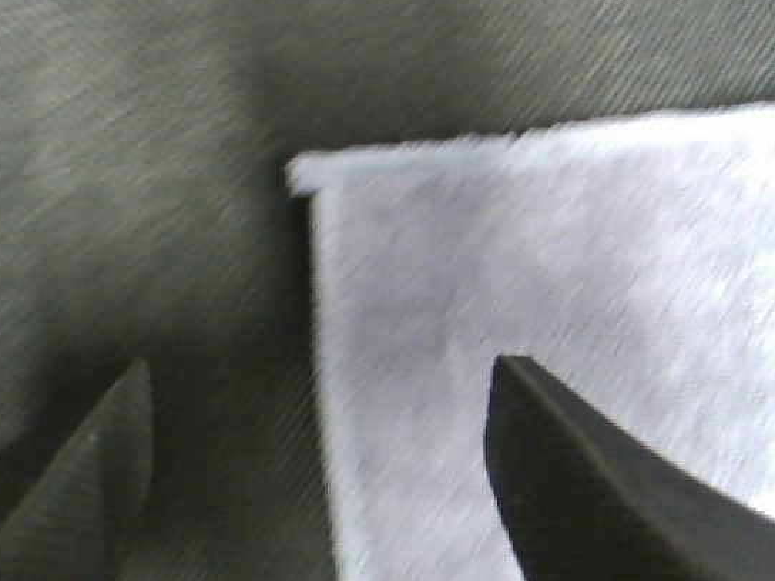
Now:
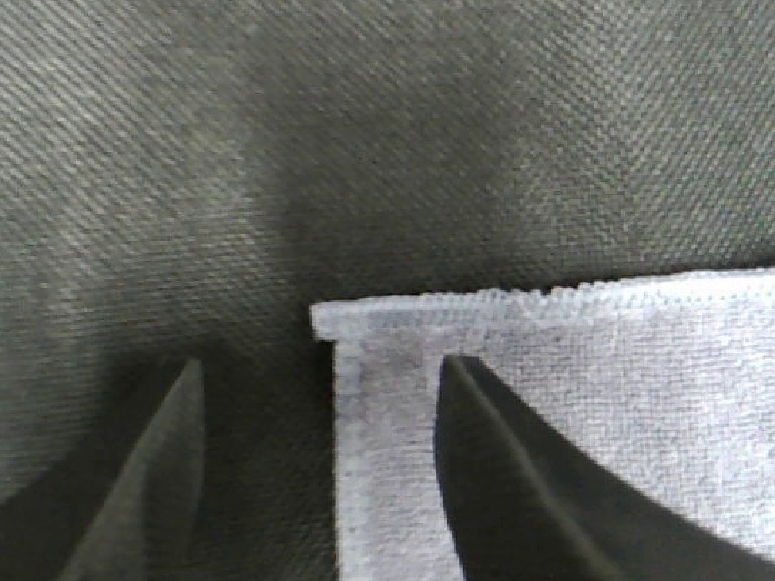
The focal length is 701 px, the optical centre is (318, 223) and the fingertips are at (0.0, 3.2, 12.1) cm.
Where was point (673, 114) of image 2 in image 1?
out of view
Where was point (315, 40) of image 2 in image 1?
out of view
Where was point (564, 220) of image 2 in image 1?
[536, 65]
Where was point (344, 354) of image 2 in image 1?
[320, 210]
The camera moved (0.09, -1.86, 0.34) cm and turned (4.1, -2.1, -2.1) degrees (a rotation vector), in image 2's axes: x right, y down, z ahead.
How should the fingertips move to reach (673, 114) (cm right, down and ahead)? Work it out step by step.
Same point in image 1: out of view, so can't triangulate
Depth ≈ 14.1 cm
Right of the camera = (x − centre x) × depth ÷ focal length = (673 − 318) × 14.1 ÷ 701 = 7.1 cm
Down from the camera = (y − centre y) × depth ÷ focal length = (114 − 223) × 14.1 ÷ 701 = -2.2 cm
Offset = (right, down, depth) − fingertips = (7.1, -2.2, 14.1) − (0.0, 3.2, 12.1) = (7.1, -5.4, 2.0) cm
Between the fingers? no
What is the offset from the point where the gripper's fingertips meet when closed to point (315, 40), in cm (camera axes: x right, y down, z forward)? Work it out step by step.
Same point in image 1: out of view, so can't triangulate
Depth ≈ 13.7 cm
Right of the camera = (x − centre x) × depth ÷ focal length = (315 − 318) × 13.7 ÷ 701 = -0.1 cm
Down from the camera = (y − centre y) × depth ÷ focal length = (40 − 223) × 13.7 ÷ 701 = -3.6 cm
Offset = (right, down, depth) − fingertips = (-0.1, -3.6, 13.7) − (0.0, 3.2, 12.1) = (-0.1, -6.8, 1.6) cm
Between the fingers? no
